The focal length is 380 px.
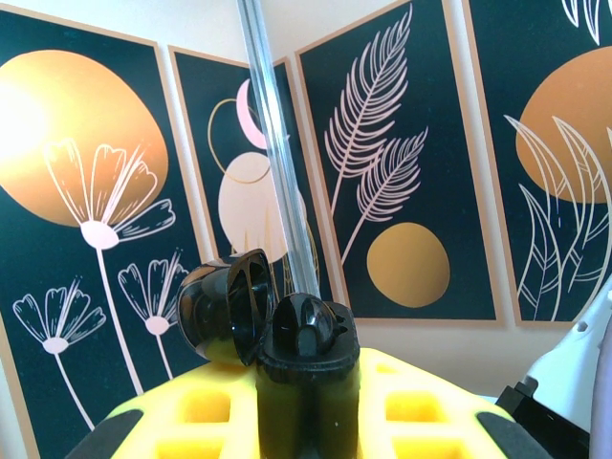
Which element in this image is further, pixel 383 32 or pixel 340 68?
pixel 340 68

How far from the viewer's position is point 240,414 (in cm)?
6.3

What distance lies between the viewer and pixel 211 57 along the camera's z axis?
788 mm

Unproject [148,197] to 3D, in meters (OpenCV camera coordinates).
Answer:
(-0.261, -0.057, 0.634)

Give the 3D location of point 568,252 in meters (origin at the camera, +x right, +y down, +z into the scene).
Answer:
(0.437, 0.035, 0.619)

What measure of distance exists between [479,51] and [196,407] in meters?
0.735

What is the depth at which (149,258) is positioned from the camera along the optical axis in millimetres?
622

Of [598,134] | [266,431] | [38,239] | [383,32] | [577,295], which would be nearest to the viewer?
[266,431]

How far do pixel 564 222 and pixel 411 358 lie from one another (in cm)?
40.0

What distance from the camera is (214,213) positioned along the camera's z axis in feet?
2.443

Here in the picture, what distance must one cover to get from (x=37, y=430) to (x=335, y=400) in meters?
0.574

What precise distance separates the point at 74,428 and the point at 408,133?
72.3 centimetres

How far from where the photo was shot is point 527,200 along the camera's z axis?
2.099 ft

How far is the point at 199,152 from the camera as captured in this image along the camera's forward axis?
2.400 feet

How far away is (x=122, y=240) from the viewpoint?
23.17 inches

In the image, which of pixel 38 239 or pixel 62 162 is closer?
pixel 38 239

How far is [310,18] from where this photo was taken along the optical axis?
806 millimetres

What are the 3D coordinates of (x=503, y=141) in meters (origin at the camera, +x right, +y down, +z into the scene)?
(0.341, -0.155, 0.643)

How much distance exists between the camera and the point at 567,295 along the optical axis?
0.631 meters

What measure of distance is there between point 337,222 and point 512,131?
0.389 meters

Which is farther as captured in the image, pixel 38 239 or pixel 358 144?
pixel 358 144

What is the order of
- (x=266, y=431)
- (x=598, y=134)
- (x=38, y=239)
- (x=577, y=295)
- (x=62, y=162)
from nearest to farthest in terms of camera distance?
(x=266, y=431), (x=38, y=239), (x=62, y=162), (x=598, y=134), (x=577, y=295)

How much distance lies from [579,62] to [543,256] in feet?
1.010
